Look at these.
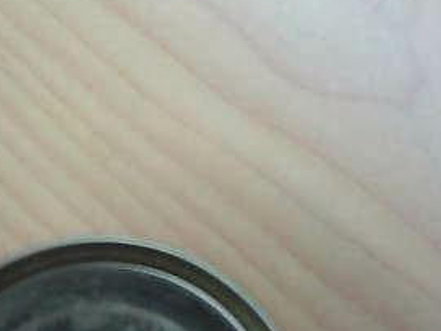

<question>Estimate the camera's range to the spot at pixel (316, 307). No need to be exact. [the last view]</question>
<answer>Somewhere near 135 mm.</answer>
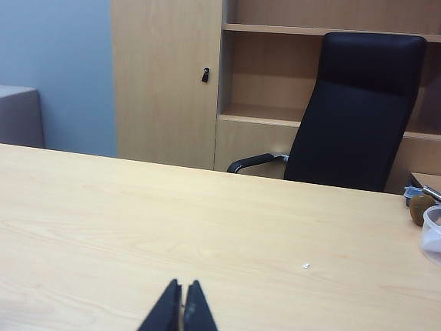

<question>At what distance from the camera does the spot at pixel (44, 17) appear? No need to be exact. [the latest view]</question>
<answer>Around 2193 mm.</answer>
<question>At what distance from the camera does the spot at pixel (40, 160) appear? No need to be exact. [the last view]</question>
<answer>I'd say 1053 mm.</answer>
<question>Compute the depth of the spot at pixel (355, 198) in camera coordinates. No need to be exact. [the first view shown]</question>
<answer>About 139 mm from the camera.</answer>
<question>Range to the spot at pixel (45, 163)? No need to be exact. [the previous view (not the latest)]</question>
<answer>Roughly 136 mm.</answer>
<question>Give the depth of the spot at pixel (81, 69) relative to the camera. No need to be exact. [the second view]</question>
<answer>About 2296 mm.</answer>
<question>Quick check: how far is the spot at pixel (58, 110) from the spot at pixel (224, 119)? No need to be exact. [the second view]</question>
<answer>Roughly 1377 mm.</answer>
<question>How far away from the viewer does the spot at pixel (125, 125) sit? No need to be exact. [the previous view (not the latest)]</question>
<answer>139 mm from the camera.</answer>
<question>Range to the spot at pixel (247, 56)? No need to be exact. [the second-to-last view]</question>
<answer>Maybe 144 mm.</answer>
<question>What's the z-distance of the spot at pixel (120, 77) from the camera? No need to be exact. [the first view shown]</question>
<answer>The spot at pixel (120, 77) sits about 141 mm away.</answer>
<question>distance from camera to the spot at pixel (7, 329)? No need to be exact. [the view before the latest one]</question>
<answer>Looks like 92 mm.</answer>
